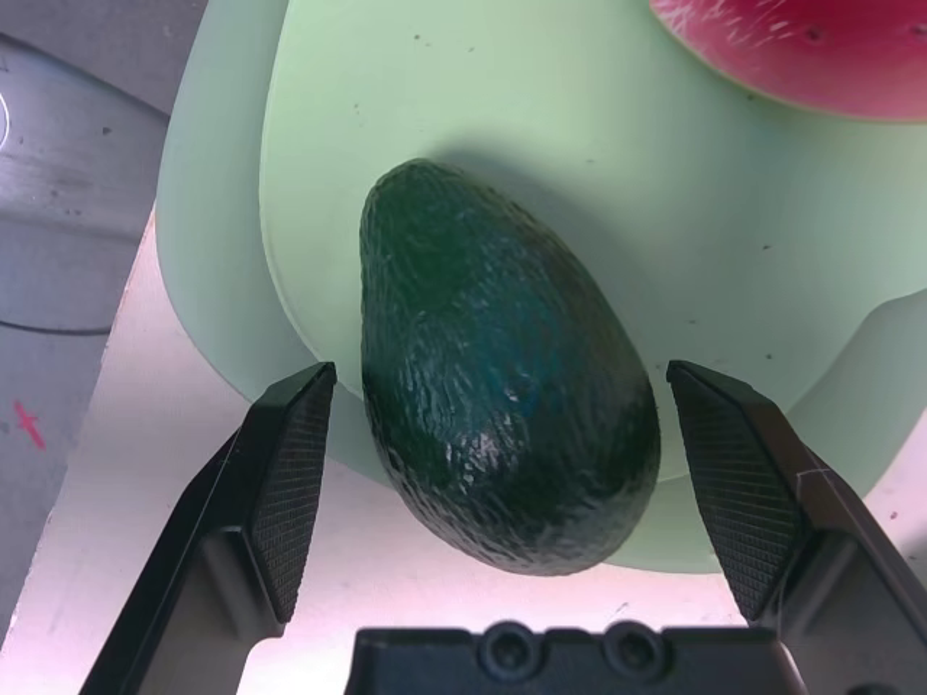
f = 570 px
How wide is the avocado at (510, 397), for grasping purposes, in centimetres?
About 4.9 centimetres
